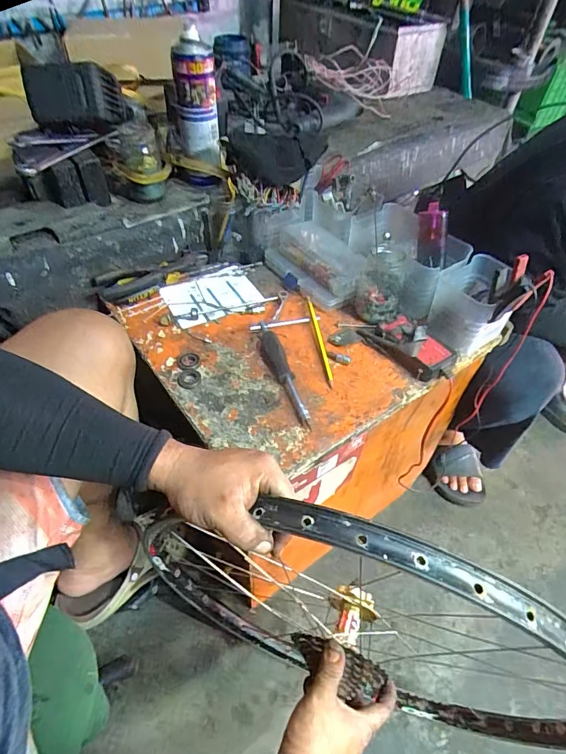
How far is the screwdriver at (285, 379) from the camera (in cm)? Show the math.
Edge pixels: (260, 329), (310, 428)
Physical span across the line of sight ≈ 14.6 cm
Span in pixels = √((310 - 260)² + (428 - 329)²) = 111 px
Focal length ≈ 440 px
Depth = focal length × physical span / span in pixels = 440 × 14.6 / 111 = 57.9 cm
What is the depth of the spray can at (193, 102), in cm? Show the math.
Edge pixels: (191, 22), (204, 180)
Physical span across the line of sight ≈ 25.8 cm
Span in pixels = √((204 - 191)² + (180 - 22)²) = 159 px
Depth = focal length × physical span / span in pixels = 440 × 25.8 / 159 = 71.4 cm
